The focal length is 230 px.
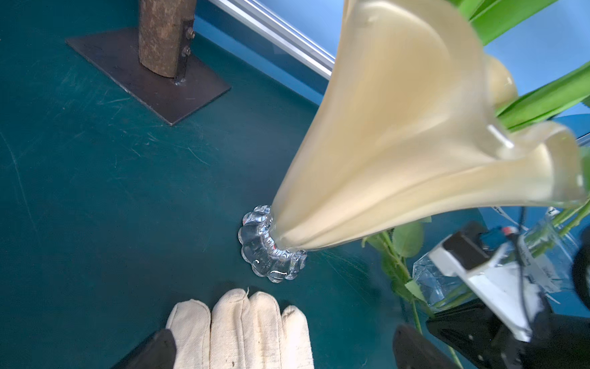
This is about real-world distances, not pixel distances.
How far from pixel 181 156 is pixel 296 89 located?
0.289 metres

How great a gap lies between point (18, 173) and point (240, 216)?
7.26 inches

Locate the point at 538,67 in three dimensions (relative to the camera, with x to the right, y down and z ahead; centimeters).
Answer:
(48.5, -21.7, 48.9)

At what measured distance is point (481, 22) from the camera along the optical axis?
146mm

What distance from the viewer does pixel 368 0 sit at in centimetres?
8.9

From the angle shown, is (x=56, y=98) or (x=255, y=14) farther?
(x=255, y=14)

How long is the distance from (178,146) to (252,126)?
11.7 centimetres

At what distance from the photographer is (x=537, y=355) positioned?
7.21 inches

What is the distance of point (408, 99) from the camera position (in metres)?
0.093

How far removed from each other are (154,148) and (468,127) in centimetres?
26.7

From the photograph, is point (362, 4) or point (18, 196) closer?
point (362, 4)

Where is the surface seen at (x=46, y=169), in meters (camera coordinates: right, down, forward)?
(-0.209, -0.012, 0.181)

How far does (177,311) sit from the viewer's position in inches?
6.78

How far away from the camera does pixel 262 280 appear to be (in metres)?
0.230

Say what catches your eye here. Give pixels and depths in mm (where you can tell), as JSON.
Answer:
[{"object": "cream cloth glove", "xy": [246, 339], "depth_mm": 185}, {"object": "pale strips", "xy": [538, 274]}]

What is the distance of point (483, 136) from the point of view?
0.075 metres

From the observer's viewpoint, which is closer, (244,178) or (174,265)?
(174,265)

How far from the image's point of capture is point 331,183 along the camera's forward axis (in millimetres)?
138
